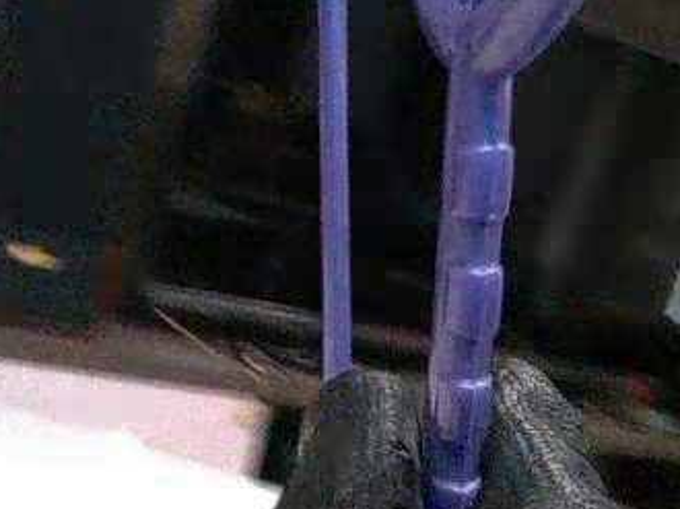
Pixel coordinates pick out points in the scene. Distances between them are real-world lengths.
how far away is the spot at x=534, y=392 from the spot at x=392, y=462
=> roughly 2.1 cm
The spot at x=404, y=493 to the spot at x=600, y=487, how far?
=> roughly 1.8 cm
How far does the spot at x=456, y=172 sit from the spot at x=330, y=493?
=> roughly 3.0 cm
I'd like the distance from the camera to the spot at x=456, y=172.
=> roughly 7.3 cm
